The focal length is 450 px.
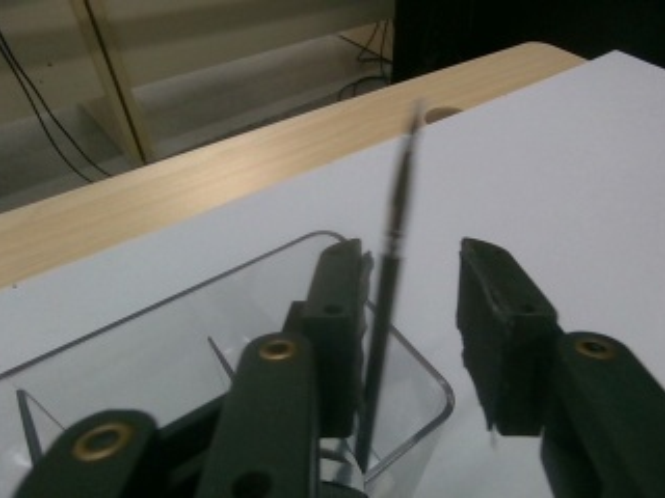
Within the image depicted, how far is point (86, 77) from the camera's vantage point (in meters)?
1.189

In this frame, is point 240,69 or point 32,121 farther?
point 240,69

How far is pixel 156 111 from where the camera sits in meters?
1.650

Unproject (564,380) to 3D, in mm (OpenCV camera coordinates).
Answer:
(33, 19, 62)

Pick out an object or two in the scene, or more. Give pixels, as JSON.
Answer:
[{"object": "pen", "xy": [391, 270]}]

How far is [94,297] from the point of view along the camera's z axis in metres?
0.242

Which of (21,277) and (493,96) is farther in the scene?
(493,96)

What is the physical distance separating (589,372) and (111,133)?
5.414 ft

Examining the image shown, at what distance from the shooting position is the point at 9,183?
1397mm

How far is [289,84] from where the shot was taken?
1824 millimetres

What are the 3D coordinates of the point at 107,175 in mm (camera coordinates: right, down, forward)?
(-678, -224, 1419)

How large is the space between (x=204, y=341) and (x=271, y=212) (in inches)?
6.69

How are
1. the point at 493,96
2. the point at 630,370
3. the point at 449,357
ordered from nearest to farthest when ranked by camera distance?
the point at 630,370 < the point at 449,357 < the point at 493,96

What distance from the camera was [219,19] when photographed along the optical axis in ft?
4.334

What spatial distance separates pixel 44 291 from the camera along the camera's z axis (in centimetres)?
24.5

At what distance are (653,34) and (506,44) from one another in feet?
1.370

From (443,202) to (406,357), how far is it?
7.74 inches

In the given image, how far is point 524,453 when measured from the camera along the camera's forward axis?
18.4 centimetres
